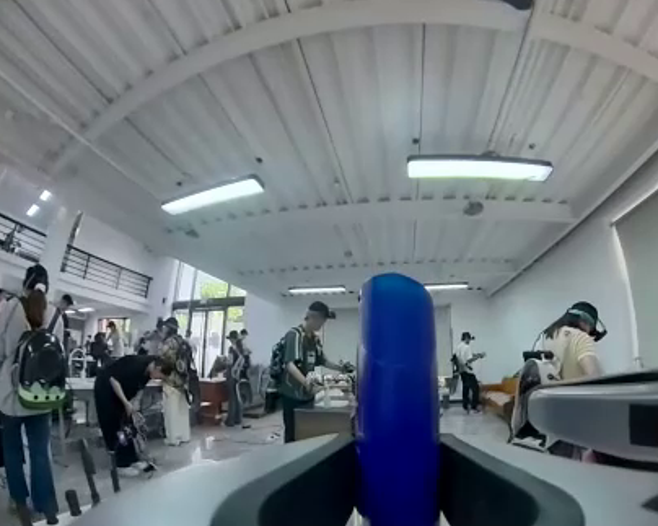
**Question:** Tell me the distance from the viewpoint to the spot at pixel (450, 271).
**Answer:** Around 4.23 m

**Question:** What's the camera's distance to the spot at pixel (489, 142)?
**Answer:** Around 1.74 m

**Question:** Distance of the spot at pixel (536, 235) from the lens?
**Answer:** Around 2.88 m

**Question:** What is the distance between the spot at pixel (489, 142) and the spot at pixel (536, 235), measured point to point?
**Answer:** Around 2.17 m

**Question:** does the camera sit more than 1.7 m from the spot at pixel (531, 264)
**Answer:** Yes

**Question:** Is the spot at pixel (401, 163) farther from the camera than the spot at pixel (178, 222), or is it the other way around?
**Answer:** The spot at pixel (178, 222)

